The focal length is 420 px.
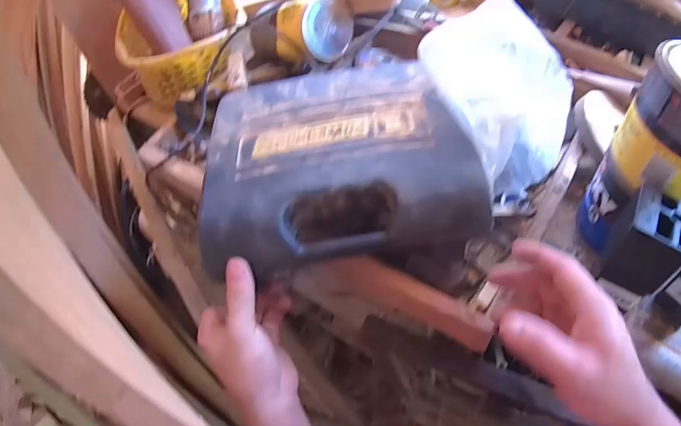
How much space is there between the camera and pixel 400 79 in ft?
1.449

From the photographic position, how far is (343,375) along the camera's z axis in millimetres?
1415

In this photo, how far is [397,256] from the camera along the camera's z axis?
39.3cm

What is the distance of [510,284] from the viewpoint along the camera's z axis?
31.0 cm

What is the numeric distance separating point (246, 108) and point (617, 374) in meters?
0.433

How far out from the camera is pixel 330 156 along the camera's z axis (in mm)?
384

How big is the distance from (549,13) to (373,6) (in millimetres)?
316

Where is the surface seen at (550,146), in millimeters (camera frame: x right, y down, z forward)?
(218, -78, 401)

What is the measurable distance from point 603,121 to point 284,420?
0.487 metres

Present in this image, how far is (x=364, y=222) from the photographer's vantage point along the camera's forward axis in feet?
1.337

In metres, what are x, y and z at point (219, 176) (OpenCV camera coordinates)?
(-0.119, -0.038, 0.393)

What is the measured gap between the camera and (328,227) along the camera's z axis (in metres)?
0.400

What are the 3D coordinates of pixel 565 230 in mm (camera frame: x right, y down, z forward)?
(261, 14, 437)

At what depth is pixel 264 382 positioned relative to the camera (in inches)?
12.81

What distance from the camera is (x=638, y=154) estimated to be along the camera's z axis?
29.7 centimetres
